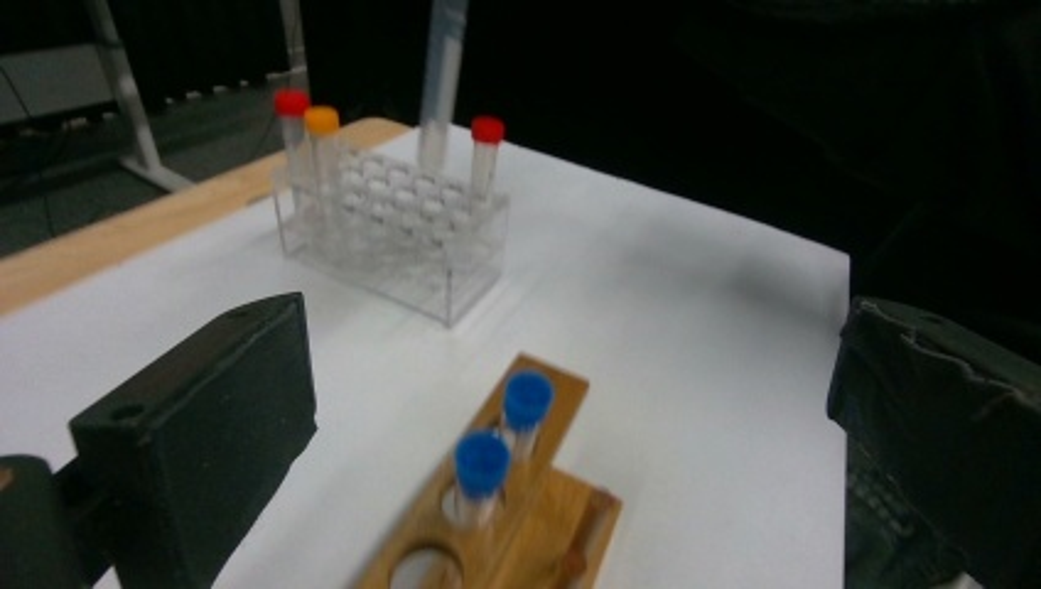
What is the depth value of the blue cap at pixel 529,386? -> 179 mm
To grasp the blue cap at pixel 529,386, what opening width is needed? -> 14 mm
